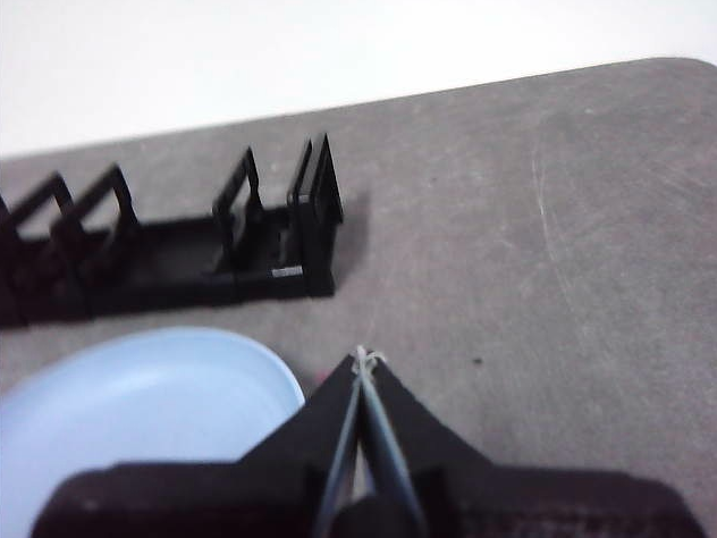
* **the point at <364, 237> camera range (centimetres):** 42
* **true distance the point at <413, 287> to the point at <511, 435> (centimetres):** 13
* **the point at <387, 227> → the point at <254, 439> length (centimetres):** 22
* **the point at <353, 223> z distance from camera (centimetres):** 45
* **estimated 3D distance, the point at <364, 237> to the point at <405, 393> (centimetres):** 32
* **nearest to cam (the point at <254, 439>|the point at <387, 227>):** point at <254, 439>
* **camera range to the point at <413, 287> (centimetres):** 36
